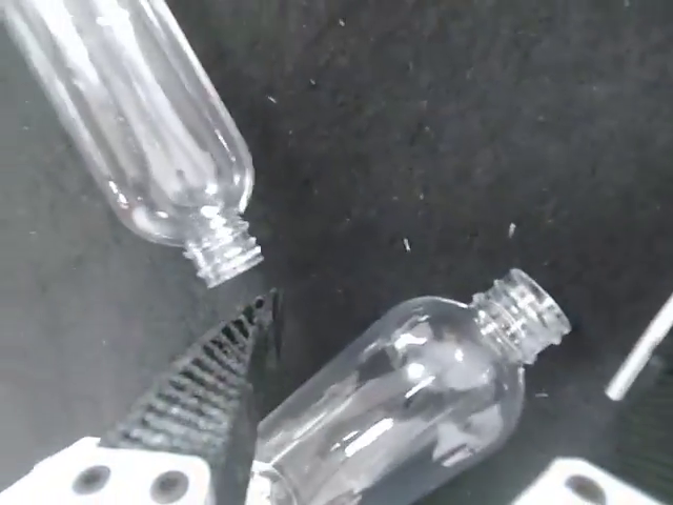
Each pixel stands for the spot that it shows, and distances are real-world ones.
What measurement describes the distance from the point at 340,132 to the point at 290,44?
30 millimetres

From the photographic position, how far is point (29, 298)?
0.21 m

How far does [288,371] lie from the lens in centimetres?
16.4

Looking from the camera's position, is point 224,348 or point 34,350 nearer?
point 224,348

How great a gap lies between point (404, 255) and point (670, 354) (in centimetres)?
7.0

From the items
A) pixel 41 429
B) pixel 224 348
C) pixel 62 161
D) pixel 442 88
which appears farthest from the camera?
pixel 41 429

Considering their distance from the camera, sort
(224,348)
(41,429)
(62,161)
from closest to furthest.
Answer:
1. (224,348)
2. (62,161)
3. (41,429)

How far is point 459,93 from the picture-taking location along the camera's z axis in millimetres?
125

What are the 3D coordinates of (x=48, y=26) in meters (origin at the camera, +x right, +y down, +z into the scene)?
(-0.073, -0.057, 0.124)

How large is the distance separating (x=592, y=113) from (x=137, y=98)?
0.377ft

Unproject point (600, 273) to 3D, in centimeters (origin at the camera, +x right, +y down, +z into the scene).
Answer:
(6.8, 0.6, 12.0)

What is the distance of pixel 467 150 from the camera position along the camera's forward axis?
12.7 centimetres

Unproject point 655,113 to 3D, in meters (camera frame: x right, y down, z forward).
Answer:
(0.074, -0.031, 0.109)

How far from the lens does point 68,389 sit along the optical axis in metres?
0.21

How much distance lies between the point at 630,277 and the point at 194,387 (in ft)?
0.35

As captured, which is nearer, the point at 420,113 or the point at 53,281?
the point at 420,113

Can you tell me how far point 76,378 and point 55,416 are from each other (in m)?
0.03

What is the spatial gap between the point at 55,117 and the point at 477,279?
166 millimetres

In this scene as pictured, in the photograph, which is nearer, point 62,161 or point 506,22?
point 506,22

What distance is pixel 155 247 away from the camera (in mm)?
177

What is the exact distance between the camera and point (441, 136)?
0.13m

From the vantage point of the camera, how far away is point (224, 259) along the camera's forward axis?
0.442 ft

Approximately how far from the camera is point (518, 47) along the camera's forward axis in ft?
0.39
